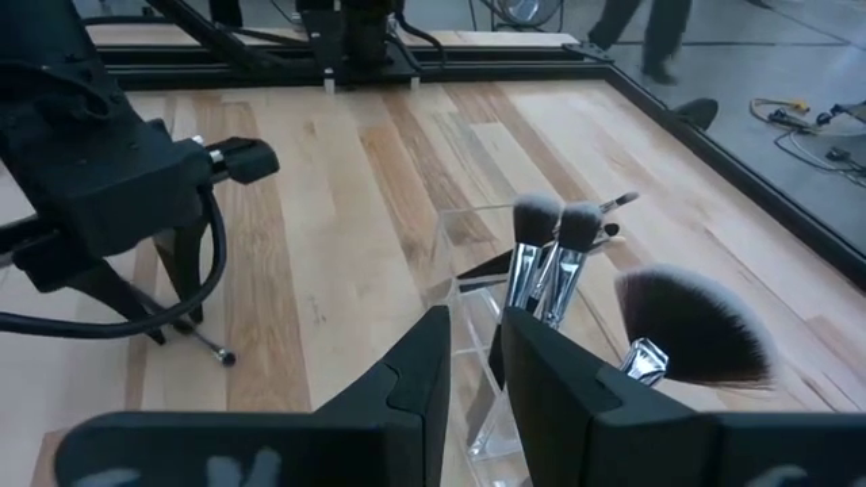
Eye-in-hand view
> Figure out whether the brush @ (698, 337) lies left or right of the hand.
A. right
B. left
A
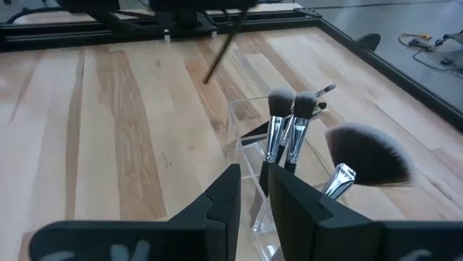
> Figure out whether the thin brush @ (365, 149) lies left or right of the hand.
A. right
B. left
A
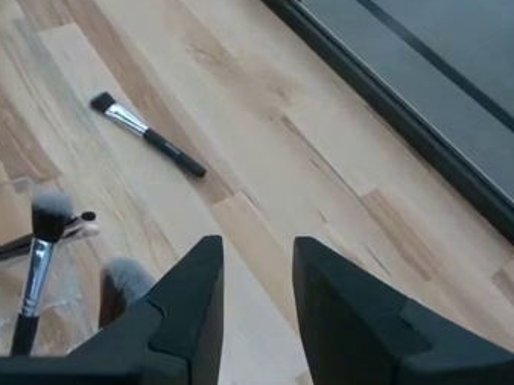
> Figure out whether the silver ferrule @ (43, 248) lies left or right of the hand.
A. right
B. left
B
